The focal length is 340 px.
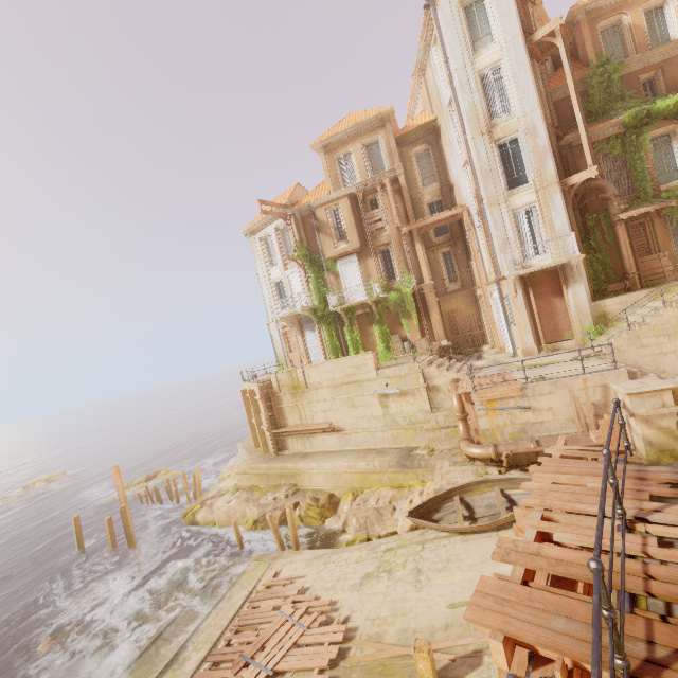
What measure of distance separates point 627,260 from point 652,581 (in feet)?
65.9

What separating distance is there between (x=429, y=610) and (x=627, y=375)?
1059cm

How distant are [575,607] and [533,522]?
4.38 feet

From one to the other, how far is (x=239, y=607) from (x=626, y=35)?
35983 millimetres

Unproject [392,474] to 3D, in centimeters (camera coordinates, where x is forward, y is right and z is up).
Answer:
(1772, 280, -706)

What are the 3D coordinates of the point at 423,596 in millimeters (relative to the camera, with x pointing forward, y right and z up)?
(10422, 2589, -7930)

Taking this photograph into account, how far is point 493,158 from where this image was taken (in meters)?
18.3

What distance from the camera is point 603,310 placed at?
17.0 metres

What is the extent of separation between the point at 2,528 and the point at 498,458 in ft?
161

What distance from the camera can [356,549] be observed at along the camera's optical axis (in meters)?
14.5

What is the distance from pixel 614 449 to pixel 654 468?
0.78m

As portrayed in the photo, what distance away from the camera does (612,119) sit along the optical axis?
18.0 m

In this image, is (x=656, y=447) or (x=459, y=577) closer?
(x=656, y=447)

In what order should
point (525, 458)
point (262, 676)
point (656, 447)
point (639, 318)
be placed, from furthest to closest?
1. point (639, 318)
2. point (525, 458)
3. point (262, 676)
4. point (656, 447)

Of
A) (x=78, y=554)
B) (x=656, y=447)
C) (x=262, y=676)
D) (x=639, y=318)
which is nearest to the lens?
(x=656, y=447)

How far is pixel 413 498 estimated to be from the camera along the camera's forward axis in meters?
15.6

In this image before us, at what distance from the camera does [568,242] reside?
56.5 ft

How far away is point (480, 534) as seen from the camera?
1206 centimetres

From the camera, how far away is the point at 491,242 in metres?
18.8

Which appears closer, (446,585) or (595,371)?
(446,585)

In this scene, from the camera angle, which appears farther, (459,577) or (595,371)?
(595,371)

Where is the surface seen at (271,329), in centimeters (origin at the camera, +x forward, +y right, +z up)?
(3011, -597, 80)

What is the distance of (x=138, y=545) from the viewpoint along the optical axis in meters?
23.9
